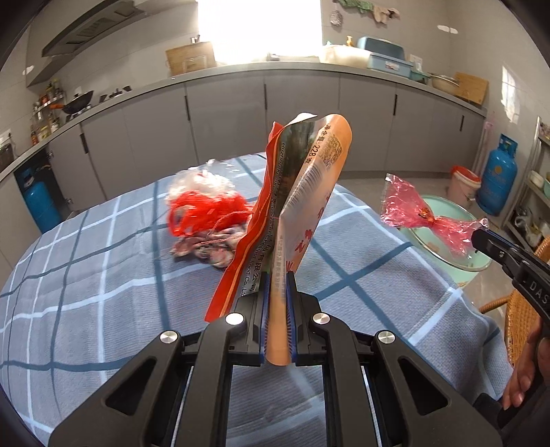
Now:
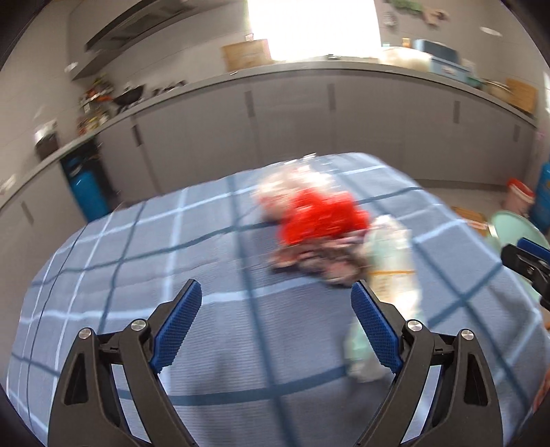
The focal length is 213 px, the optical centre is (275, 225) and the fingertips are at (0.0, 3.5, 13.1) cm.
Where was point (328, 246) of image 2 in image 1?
[212, 236]
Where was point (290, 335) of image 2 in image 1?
[185, 308]
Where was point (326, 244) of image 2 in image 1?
[212, 235]
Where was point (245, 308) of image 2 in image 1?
[155, 290]
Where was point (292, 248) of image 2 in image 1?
[187, 240]
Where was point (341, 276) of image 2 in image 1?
[222, 260]
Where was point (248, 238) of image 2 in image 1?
[162, 234]
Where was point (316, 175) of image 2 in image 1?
[214, 178]
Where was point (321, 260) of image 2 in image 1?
[208, 248]
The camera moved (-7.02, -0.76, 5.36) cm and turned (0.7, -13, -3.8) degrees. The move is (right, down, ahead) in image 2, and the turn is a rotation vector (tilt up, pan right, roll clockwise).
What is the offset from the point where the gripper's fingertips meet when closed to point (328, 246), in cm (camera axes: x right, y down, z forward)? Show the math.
Same point in image 1: (212, 236)
Lens distortion: small
Without the rotation = (212, 236) rotated by (-0.7, 13, 3.8) degrees = (261, 236)
Parallax in x = 261 - 328 = -67 px
Pixels from centre = 261 - 275 = -14 px
Depth = (focal length * move right - pixels from centre * move ahead) / parallax = (213 * (-7.02) - (-14) * 5.36) / (-67) = (-1495.26 - (-75.04)) / (-67) = -1420.22 / (-67) = 21.2 cm
Right of the camera ~ 5.5 cm
Down from the camera ~ 2.1 cm
Offset = (right, down, depth) - fingertips = (5.5, 2.1, 21.2) - (0.0, 3.5, 13.1) = (5.5, -1.4, 8.1) cm
Is that point where the fingertips would close? no
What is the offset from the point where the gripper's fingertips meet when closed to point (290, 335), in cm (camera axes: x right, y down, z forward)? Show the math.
Same point in image 1: (185, 308)
Lens distortion: too large to triangulate
Depth ~ 17.0 cm
Right of the camera ~ 1.4 cm
Down from the camera ~ 9.6 cm
Offset = (right, down, depth) - fingertips = (1.4, 9.6, 17.0) - (0.0, 3.5, 13.1) = (1.4, 6.1, 3.9) cm
Is that point where the fingertips would close? no
